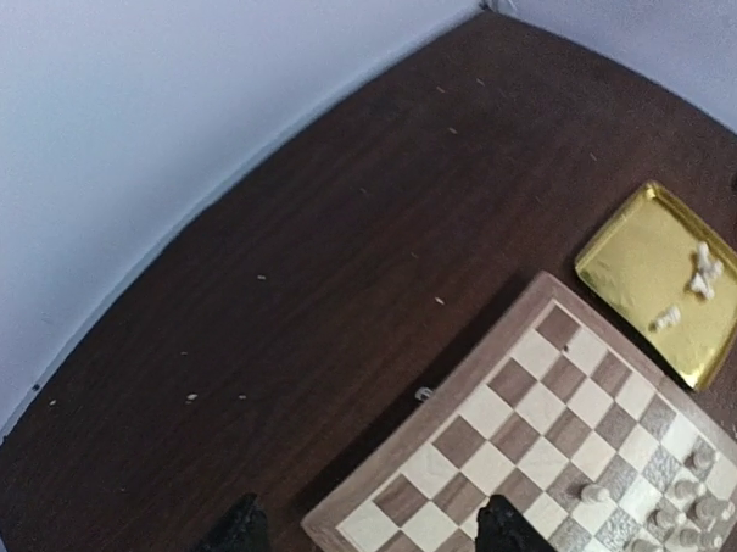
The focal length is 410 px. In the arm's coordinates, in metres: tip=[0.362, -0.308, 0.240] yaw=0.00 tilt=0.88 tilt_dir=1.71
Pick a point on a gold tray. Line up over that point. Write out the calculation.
Gold tray: at (638, 262)
Spot straight below the gripper: (419, 497)
Gap right in the image ~ 0.230 m
Gap up in the image ~ 0.199 m
Image right, in the arm's axes = (cos(yaw), sin(yaw)) = (cos(0.00), sin(0.00)) = (1.000, 0.000)
Image up, in the arm's axes = (-sin(yaw), cos(yaw)) = (0.000, 1.000)
Move = gap right * image right + gap up * image up = 0.230 * (1.000, 0.000) + 0.199 * (0.000, 1.000) = (0.230, 0.199) m
Goal = tip + move = (0.362, -0.308) + (0.230, 0.199) = (0.592, -0.109) m
Length of the move = sqrt(0.230**2 + 0.199**2) = 0.304 m
Already lined up (within 0.02 m)? 0.304 >= 0.02, so no
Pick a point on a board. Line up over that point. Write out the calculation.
Board: at (557, 407)
Spot straight below the gripper: (419, 497)
Gap right in the image ~ 0.108 m
Gap up in the image ~ 0.061 m
Image right, in the arm's axes = (cos(yaw), sin(yaw)) = (cos(0.00), sin(0.00)) = (1.000, 0.000)
Image up, in the arm's axes = (-sin(yaw), cos(yaw)) = (0.000, 1.000)
Move = gap right * image right + gap up * image up = 0.108 * (1.000, 0.000) + 0.061 * (0.000, 1.000) = (0.108, 0.061) m
Goal = tip + move = (0.362, -0.308) + (0.108, 0.061) = (0.470, -0.247) m
Length of the move = sqrt(0.108**2 + 0.061**2) = 0.124 m
Already lined up (within 0.02 m)? 0.124 >= 0.02, so no
